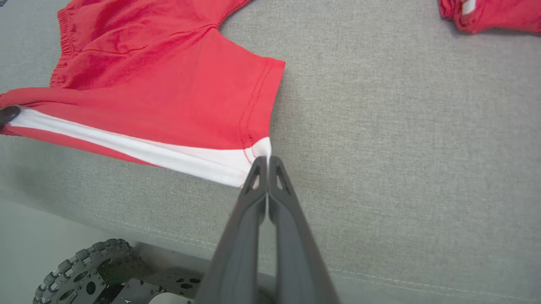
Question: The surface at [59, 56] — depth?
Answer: ~28.2 cm

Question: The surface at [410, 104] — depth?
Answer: ~18.6 cm

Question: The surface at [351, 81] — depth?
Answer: ~19.8 cm

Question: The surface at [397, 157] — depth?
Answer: ~17.8 cm

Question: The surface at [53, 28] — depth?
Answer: ~30.8 cm

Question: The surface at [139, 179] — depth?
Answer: ~21.5 cm

